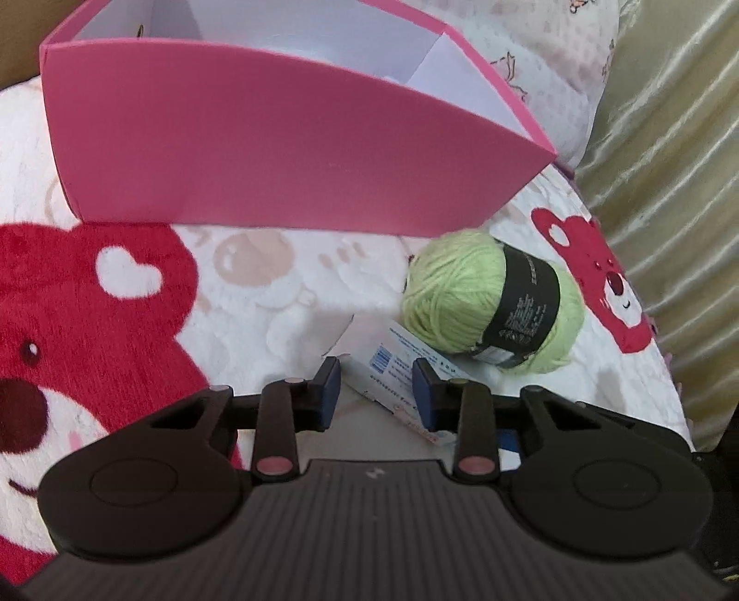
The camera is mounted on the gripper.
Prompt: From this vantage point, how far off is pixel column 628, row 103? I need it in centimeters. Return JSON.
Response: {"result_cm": 55.4}

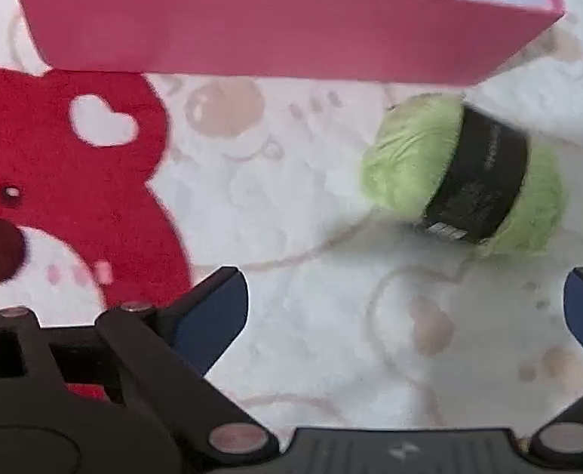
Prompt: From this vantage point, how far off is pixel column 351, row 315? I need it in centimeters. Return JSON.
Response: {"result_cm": 31.9}

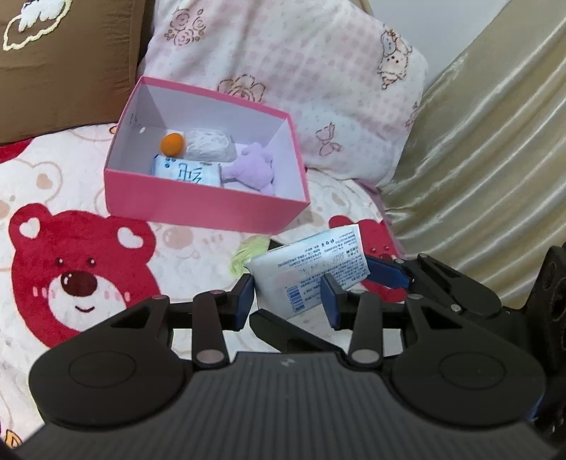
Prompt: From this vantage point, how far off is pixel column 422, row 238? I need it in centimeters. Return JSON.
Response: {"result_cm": 80.0}

